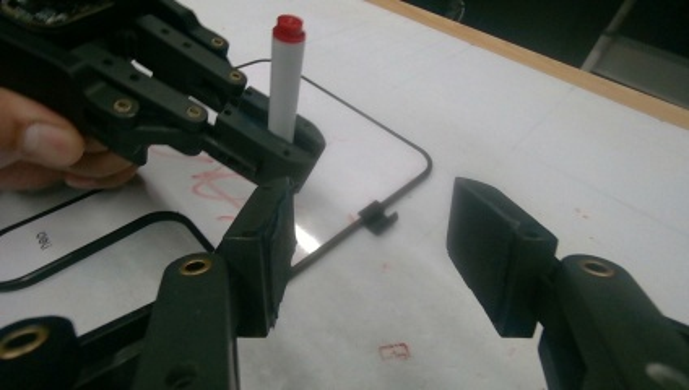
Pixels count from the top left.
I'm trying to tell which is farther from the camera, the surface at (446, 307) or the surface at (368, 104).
surface at (368, 104)
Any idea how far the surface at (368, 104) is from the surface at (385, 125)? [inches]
1.3
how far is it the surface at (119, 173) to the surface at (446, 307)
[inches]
7.5
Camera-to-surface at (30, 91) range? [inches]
5.1
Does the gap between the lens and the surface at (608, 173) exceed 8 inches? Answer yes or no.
yes
